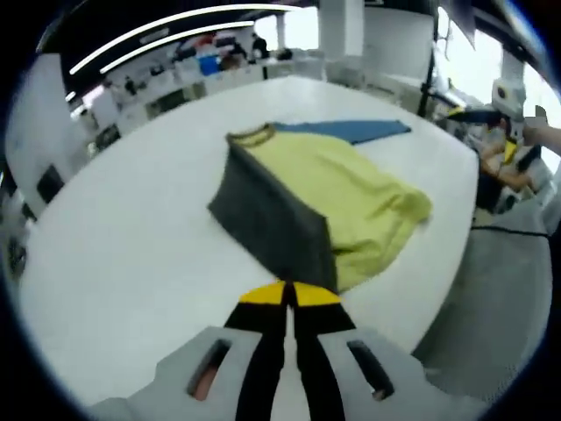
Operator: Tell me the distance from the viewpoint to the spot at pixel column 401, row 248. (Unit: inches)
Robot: About 8.9 in
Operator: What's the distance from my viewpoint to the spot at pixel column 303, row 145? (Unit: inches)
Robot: About 15.8 in
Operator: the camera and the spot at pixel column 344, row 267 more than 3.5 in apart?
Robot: Yes
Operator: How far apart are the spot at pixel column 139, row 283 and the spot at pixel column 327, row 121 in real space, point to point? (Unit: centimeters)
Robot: About 58.5 cm
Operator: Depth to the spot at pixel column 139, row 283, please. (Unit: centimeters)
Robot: About 19.8 cm
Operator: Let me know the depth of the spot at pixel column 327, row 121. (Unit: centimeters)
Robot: About 50.1 cm
